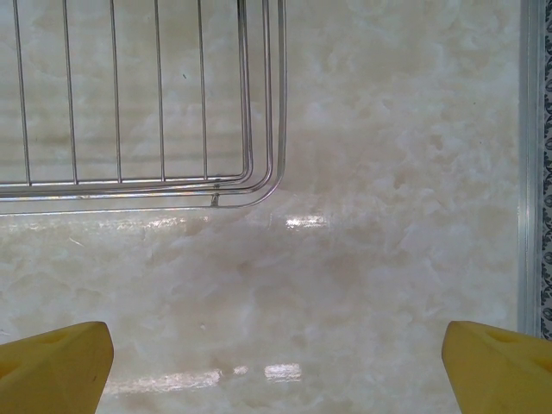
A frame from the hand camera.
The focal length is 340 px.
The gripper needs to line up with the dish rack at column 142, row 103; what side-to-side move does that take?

left 10.2 centimetres

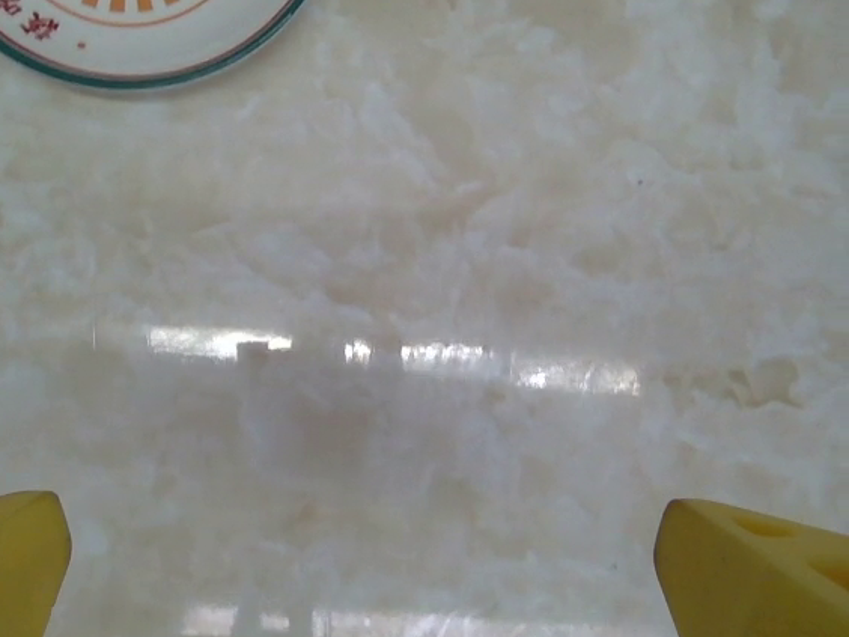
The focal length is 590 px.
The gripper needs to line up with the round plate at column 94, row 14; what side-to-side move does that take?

left 13.3 centimetres

